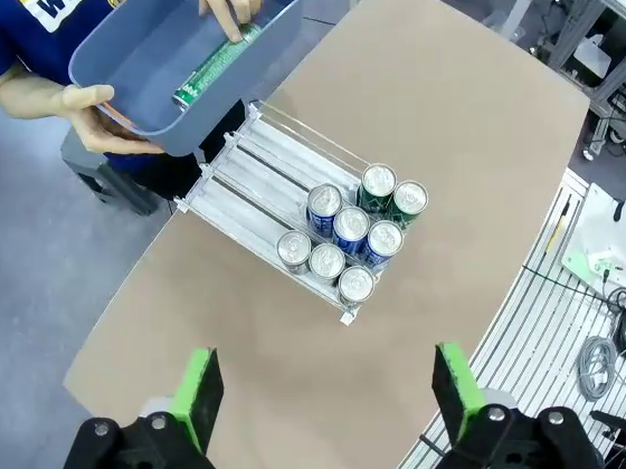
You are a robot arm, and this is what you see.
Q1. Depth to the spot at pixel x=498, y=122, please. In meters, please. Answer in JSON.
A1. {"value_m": 0.759}

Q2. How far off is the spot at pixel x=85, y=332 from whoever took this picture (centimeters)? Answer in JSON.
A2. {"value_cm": 155.0}

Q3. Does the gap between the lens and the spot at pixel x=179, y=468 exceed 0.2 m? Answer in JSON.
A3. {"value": false}

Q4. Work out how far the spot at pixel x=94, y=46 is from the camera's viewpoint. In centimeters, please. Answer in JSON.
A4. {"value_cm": 40.4}

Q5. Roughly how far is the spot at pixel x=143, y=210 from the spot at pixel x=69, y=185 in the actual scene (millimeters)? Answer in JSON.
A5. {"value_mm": 498}

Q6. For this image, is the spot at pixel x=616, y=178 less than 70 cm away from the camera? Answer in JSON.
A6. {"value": false}

